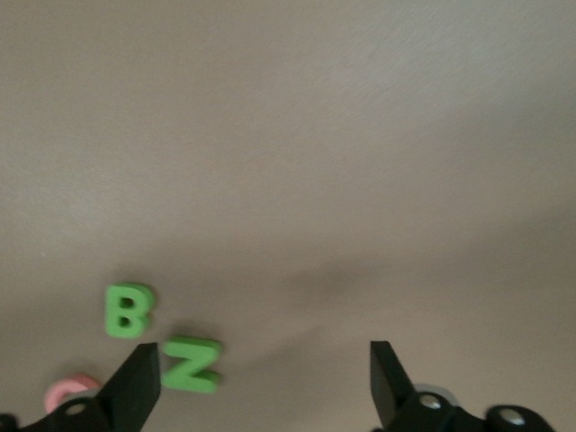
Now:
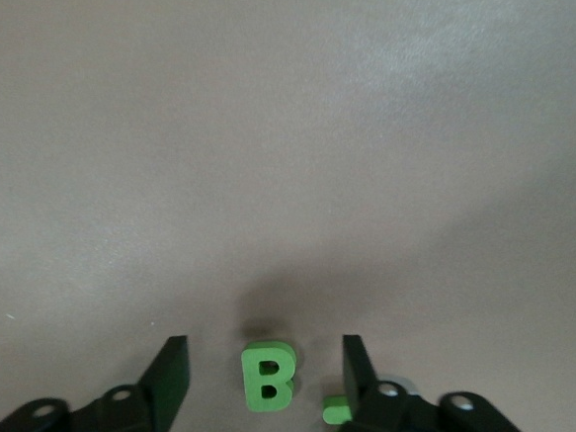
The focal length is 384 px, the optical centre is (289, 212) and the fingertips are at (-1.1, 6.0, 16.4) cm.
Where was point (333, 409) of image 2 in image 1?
[176, 344]
